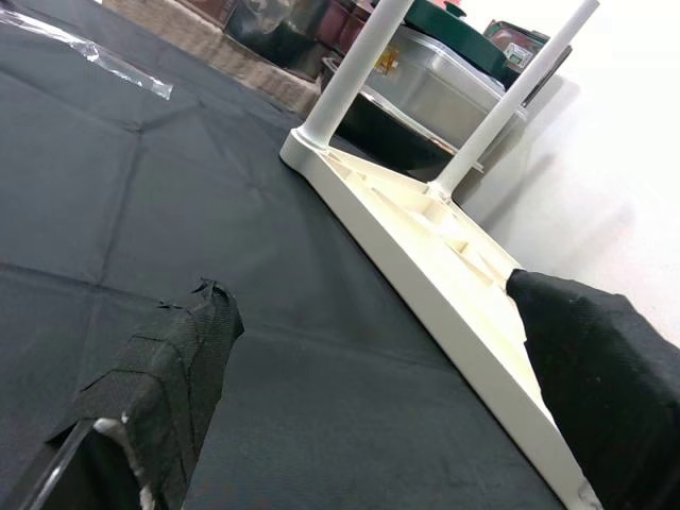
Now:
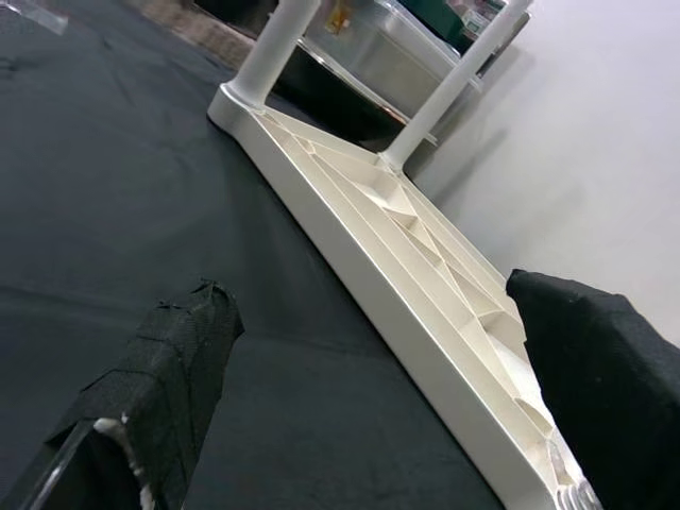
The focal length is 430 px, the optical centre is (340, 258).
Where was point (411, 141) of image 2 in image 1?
[460, 170]
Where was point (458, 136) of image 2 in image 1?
[504, 162]
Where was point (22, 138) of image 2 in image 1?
[154, 186]
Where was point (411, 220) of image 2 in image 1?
[463, 244]
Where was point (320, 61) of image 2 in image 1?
[370, 98]
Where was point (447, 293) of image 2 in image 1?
[502, 312]
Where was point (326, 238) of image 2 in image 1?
[389, 262]
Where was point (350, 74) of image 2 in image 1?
[398, 110]
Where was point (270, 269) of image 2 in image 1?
[344, 289]
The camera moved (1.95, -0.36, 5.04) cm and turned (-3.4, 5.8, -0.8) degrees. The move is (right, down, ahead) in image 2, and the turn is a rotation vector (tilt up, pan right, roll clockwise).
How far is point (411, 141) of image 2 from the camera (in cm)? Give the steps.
In image 1: (460, 170)
Lens distortion: small
Without the rotation = (460, 170) rotated by (3.4, -5.8, 0.8) degrees = (417, 147)
Disparity in x = 417 - 411 = 6 px, too small to triangulate
Estimated depth ≈ 74.5 cm
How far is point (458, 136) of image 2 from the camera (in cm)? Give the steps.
In image 1: (504, 162)
Lens distortion: small
Without the rotation = (504, 162) rotated by (3.4, -5.8, 0.8) degrees = (459, 140)
Disparity in y = 140 - 136 = 4 px, too small to triangulate
Estimated depth ≈ 91.8 cm
